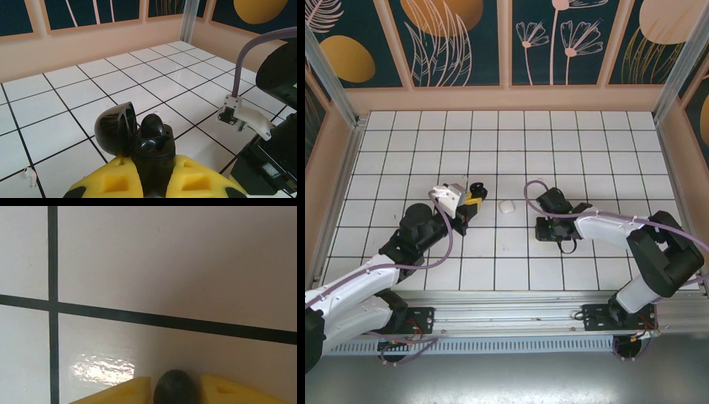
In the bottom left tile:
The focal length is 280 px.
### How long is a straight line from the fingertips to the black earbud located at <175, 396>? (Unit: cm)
Approximately 0.3 cm.

